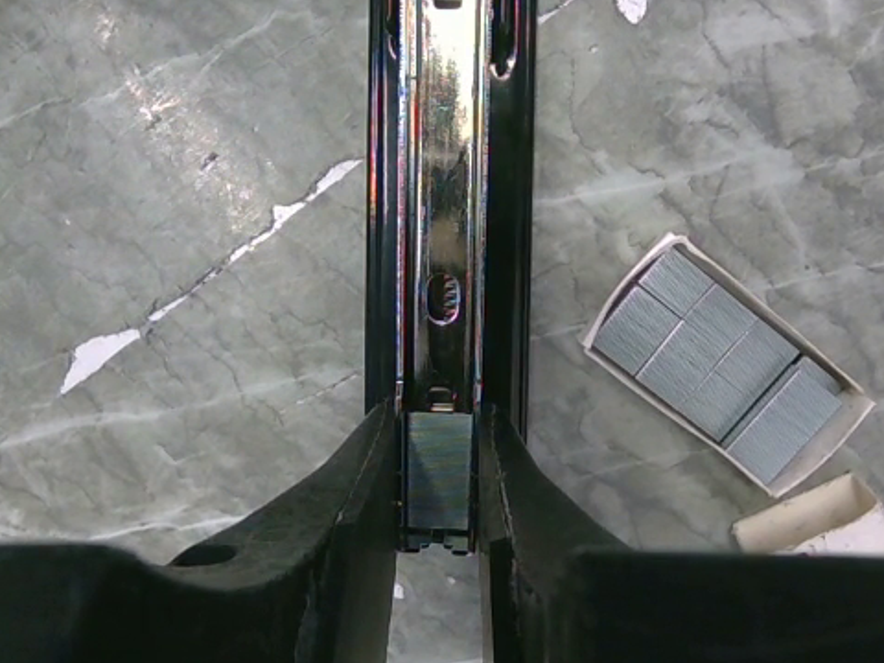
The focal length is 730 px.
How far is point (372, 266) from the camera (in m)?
0.152
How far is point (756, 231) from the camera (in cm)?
15.8
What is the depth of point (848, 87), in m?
0.151
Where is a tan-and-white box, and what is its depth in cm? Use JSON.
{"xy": [853, 402], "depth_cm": 15.5}
